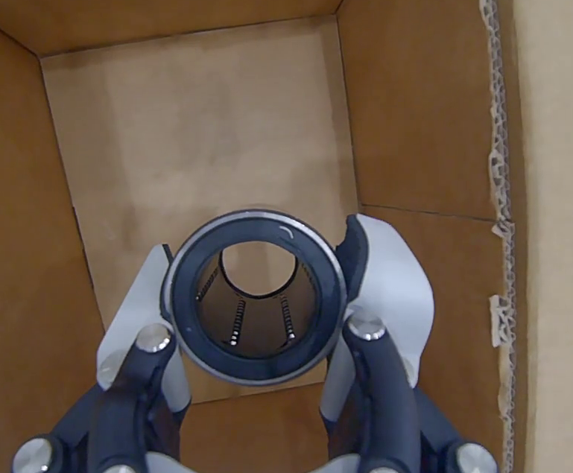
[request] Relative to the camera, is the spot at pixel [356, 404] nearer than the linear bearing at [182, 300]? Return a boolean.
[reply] True
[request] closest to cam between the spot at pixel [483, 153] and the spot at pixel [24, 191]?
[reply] The spot at pixel [483, 153]
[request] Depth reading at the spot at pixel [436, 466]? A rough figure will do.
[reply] 0.07 m
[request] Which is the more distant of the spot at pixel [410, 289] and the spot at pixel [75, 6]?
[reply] The spot at pixel [75, 6]
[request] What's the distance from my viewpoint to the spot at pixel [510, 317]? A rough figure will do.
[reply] 0.14 m
